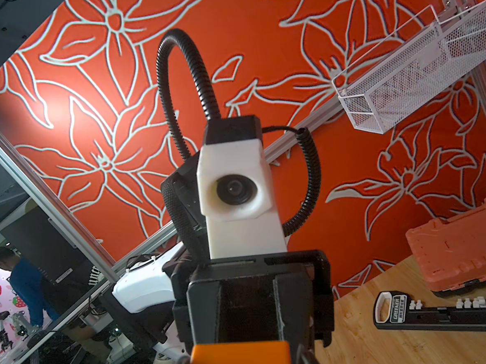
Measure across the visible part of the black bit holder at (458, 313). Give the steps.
Physical size ≈ 6.1 cm
Edges: (458, 331), (459, 298)
Size in pixels = √((459 - 458)² + (331 - 298)²) = 33 px
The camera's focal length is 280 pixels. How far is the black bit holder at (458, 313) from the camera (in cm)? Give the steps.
Depth = focal length × physical size / size in pixels = 280 × 6.1 / 33 = 51.8 cm
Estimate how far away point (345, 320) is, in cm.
70.2
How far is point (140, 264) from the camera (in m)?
0.440
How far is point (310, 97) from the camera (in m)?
0.655
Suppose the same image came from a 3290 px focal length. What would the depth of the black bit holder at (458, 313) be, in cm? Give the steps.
Depth = focal length × physical size / size in pixels = 3290 × 6.1 / 33 = 608.2 cm
